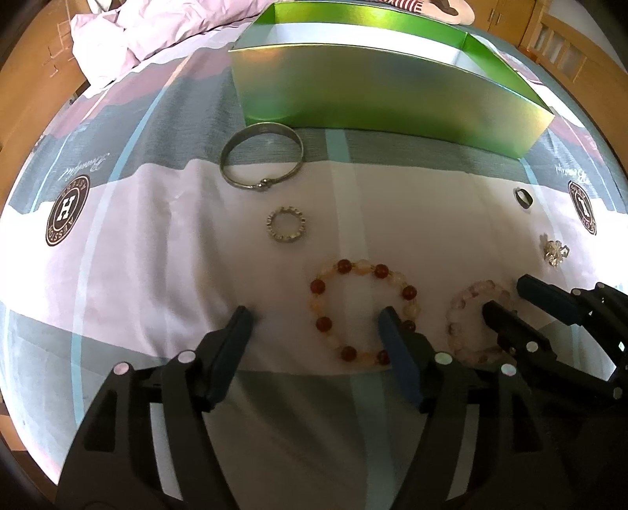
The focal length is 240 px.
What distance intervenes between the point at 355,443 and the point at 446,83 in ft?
0.744

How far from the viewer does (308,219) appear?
0.140 meters

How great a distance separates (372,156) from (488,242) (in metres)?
0.104

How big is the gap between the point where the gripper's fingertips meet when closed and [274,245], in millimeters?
43

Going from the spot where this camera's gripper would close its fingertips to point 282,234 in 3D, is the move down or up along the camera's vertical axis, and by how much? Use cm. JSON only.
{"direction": "up", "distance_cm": 4.3}

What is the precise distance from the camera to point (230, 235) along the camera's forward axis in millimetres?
135

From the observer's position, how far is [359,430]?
95mm

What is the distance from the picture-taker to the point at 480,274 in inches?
5.06

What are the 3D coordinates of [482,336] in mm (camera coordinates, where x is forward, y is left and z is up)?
(113, -102, -53)

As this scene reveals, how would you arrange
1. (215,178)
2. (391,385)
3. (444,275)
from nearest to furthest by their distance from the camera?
(391,385) < (444,275) < (215,178)

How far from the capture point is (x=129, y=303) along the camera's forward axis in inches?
4.50

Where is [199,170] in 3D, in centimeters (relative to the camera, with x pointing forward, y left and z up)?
(15.1, 8.2, 5.6)

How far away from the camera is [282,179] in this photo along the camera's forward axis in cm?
15.0

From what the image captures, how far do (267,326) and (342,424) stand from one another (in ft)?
0.209

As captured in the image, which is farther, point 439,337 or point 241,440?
point 439,337

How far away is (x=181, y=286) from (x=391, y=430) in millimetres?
139

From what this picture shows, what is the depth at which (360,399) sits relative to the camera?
0.334ft

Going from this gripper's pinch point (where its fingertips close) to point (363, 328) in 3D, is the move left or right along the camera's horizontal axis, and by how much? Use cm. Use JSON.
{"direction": "right", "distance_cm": 2.5}

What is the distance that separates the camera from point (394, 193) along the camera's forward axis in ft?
0.490

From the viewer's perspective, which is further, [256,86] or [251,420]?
[256,86]

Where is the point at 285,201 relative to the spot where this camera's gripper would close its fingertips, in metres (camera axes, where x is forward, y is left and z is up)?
(0.014, 0.017, 0.064)

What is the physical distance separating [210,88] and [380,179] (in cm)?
20.5

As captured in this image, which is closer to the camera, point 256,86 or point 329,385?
point 329,385

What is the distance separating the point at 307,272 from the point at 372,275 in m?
0.035

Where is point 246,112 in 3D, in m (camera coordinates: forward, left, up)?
(0.153, 0.050, 0.102)

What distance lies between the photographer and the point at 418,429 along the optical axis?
9.3 cm

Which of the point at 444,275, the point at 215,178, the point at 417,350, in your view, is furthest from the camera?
the point at 215,178
